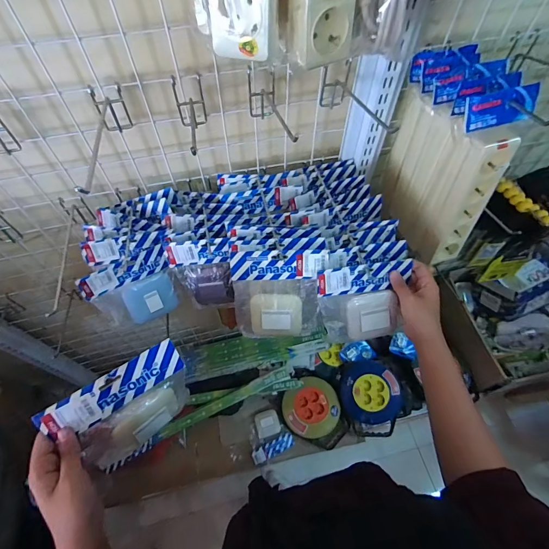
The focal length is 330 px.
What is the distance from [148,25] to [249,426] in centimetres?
121.5

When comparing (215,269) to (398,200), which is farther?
(398,200)

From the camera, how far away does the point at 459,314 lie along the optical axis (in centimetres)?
119.4

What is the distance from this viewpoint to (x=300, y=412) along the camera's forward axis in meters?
1.17

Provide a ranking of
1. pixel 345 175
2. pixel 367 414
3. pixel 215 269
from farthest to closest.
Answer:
pixel 367 414 → pixel 345 175 → pixel 215 269

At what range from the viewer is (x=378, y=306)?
50.4 centimetres

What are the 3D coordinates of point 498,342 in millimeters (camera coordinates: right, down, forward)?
(779, 235, 1151)

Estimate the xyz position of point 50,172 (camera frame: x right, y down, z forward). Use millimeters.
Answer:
(-378, -173, 560)

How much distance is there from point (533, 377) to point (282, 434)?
0.89 metres

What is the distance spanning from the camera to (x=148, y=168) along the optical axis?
1.984 feet

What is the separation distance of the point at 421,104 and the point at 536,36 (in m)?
0.23

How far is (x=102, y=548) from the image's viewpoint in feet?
1.08

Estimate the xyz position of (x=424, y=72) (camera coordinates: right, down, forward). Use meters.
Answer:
(0.214, -0.287, 0.471)

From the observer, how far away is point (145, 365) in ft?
1.24

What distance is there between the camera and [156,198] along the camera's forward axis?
0.60 metres

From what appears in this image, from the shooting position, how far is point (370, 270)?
0.49 meters

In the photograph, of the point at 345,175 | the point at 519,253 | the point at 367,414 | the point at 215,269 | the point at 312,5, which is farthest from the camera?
the point at 367,414

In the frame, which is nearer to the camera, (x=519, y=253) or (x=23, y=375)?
(x=519, y=253)

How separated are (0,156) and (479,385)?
1.44 meters

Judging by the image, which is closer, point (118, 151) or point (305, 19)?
point (305, 19)

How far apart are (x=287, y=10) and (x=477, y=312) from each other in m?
1.30

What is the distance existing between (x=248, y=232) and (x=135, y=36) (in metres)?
0.29

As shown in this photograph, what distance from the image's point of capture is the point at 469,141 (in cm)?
42.8
